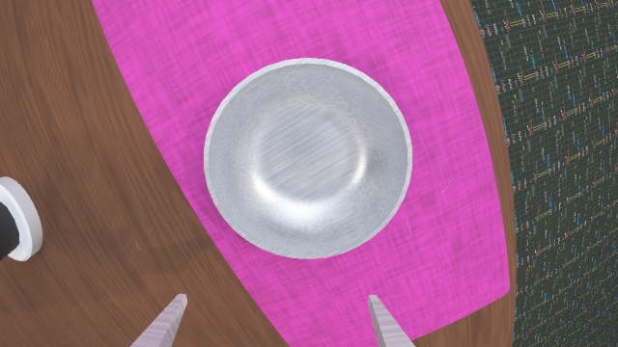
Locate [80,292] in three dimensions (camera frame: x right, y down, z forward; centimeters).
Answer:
(-24.4, 12.7, 25.3)

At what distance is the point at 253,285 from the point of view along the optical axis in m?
0.24

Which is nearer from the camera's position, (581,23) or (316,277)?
(316,277)

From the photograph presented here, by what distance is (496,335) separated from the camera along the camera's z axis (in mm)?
281

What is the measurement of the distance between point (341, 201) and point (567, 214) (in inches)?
51.87

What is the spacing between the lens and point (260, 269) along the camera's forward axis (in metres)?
0.24

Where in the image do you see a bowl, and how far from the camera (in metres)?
(308,158), 0.208 metres

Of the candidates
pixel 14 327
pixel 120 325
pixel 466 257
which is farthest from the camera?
pixel 14 327

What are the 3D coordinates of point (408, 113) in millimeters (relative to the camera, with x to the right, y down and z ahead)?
(68, -41, 203)

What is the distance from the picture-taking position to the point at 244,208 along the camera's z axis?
7.91 inches

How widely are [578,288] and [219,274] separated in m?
1.83

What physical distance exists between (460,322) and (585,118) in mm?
1149

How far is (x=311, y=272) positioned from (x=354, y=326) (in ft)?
0.25

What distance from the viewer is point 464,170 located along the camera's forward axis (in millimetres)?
216

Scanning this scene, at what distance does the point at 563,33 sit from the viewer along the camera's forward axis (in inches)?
29.99

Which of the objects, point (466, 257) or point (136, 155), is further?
point (466, 257)

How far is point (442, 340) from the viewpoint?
10.88 inches

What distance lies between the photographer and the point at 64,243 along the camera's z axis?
234mm
